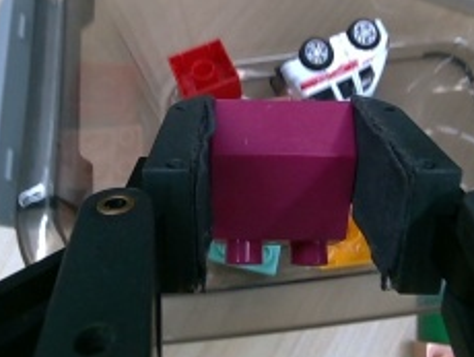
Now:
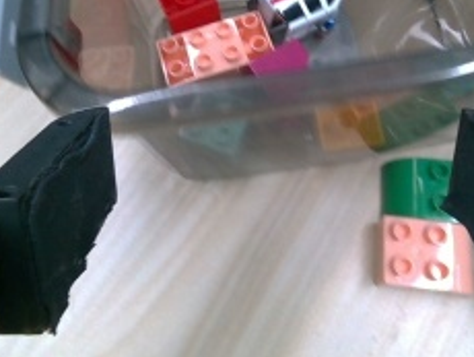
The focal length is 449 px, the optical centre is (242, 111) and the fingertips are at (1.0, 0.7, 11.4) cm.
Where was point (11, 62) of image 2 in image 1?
[4, 212]
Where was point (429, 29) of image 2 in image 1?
[468, 109]
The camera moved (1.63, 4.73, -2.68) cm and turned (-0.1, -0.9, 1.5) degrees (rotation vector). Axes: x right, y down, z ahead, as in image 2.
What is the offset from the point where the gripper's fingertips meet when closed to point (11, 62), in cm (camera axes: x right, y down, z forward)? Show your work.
In image 1: (4, 212)
Lens distortion: small
With the camera's turn undone = (4, 212) rotated by (0.1, 0.9, -1.5) degrees = (16, 216)
Parallax in y = 216 - 62 = 154 px
Pixels from centre = 216 - 111 = 105 px
Depth = (focal length * move down - pixels from centre * move ahead) / parallax = (449 * 4.73 - 105 * (-2.68)) / 154 = (2123.77 - (-281.4)) / 154 = 2405.17 / 154 = 15.6 cm
Right of the camera = (x - centre x) * depth / focal length = (11 - 242) * 15.6 / 449 = -8.0 cm
Down from the camera = (y - centre y) * depth / focal length = (62 - 111) * 15.6 / 449 = -1.7 cm
Offset = (right, down, depth) - fingertips = (-8.0, -1.7, 15.6) - (1.0, 0.7, 11.4) = (-9.0, -2.4, 4.2) cm
Is that point where the fingertips would close? no
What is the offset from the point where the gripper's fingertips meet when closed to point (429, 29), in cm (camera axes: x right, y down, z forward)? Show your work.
In image 1: (468, 109)
Lens distortion: small
With the camera's turn undone = (468, 109) rotated by (0.1, 0.9, -1.5) degrees = (477, 102)
Parallax in y = 102 - 29 = 73 px
Pixels from centre = 102 - 111 = -9 px
Depth = (focal length * move down - pixels from centre * move ahead) / parallax = (449 * 4.73 - (-9) * (-2.68)) / 73 = (2123.77 - 24.12) / 73 = 2099.65 / 73 = 28.8 cm
Right of the camera = (x - centre x) * depth / focal length = (429 - 242) * 28.8 / 449 = 12.0 cm
Down from the camera = (y - centre y) * depth / focal length = (29 - 111) * 28.8 / 449 = -5.3 cm
Offset = (right, down, depth) - fingertips = (12.0, -5.3, 28.8) - (1.0, 0.7, 11.4) = (11.0, -6.0, 17.4) cm
Is that point where the fingertips would close? no
